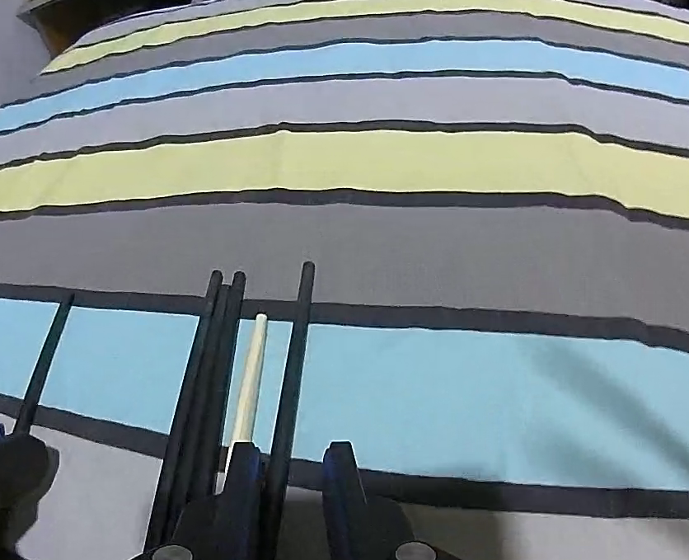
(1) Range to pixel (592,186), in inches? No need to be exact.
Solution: Somewhere near 7 inches.
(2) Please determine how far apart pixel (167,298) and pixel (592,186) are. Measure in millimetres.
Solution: I'd say 164 millimetres.
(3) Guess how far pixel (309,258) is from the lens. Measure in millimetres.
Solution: I'd say 173 millimetres.
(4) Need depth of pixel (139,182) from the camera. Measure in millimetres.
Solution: It's 226 millimetres away.
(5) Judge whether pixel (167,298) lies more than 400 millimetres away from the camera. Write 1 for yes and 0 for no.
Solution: 0
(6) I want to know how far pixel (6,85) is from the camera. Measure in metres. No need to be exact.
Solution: Pixel (6,85) sits about 1.01 metres away.
